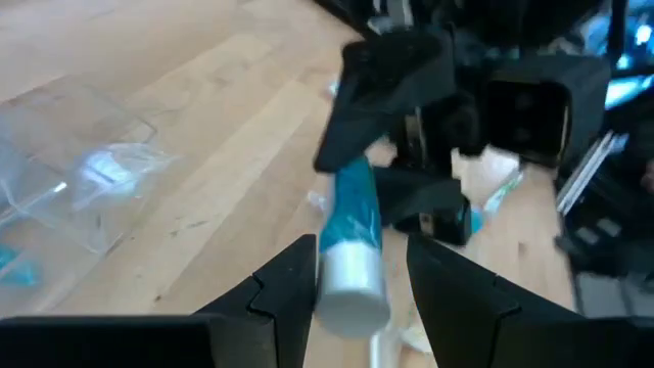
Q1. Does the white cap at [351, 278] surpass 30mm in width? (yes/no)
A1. no

